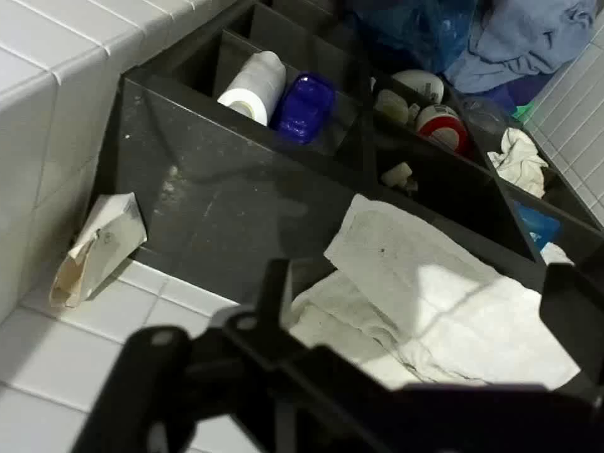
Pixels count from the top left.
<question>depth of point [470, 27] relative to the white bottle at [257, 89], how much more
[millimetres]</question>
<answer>559 mm</answer>
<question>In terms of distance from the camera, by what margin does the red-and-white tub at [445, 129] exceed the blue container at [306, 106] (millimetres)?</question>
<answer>182 mm</answer>
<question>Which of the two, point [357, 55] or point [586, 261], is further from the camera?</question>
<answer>point [357, 55]</answer>
